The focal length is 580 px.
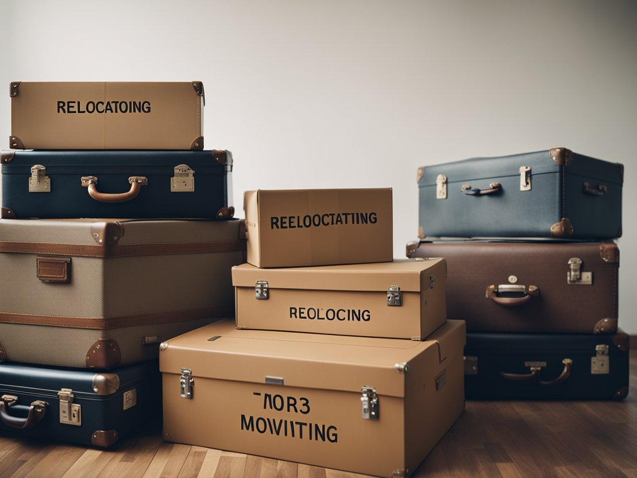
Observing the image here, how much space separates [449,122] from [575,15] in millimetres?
869

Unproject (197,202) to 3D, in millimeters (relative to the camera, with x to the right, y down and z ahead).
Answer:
(-443, -134, 2120)

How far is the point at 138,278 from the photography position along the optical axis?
6.34ft

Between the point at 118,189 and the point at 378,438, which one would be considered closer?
the point at 378,438

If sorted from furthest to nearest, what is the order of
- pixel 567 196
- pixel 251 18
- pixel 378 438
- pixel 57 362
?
pixel 251 18
pixel 567 196
pixel 57 362
pixel 378 438

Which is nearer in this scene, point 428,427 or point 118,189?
point 428,427

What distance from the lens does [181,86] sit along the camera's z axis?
2.09 metres

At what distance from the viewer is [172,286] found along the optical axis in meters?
2.03

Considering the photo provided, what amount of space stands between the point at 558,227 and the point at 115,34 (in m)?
2.52

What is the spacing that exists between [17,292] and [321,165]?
1.74 metres

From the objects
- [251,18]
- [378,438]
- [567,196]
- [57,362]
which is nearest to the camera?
[378,438]

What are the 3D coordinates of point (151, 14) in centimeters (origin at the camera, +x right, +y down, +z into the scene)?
(-92, -124, 319)

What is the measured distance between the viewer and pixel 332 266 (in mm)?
1995

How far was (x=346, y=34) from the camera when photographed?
3.17 meters

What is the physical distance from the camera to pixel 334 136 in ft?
10.5

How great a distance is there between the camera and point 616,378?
2272 millimetres

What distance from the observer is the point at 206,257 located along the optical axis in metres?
2.12

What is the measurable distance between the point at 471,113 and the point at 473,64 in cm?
27

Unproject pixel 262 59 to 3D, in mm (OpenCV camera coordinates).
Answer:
(-311, -989, 3190)

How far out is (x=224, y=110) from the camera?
3.21 metres

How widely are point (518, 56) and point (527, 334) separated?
5.32ft

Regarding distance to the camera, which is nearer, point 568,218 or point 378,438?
point 378,438

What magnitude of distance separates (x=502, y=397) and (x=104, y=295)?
5.11 ft
